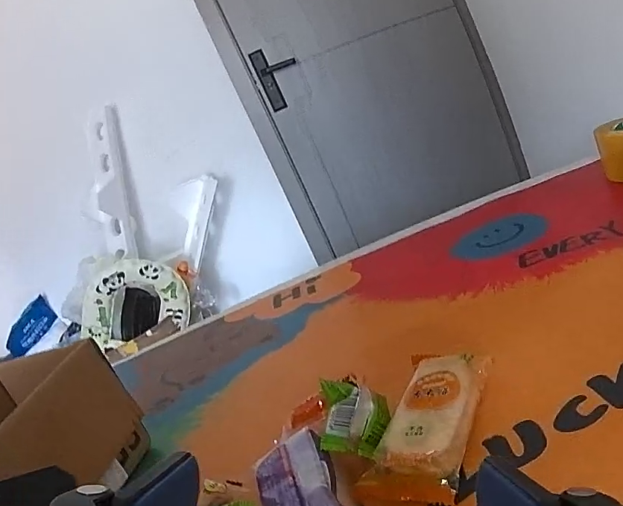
grey door (x, y): (349, 54)
pixel of the pale orange-labelled packet: (431, 419)
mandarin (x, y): Not in frame
green packet (x, y): (357, 416)
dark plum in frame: No
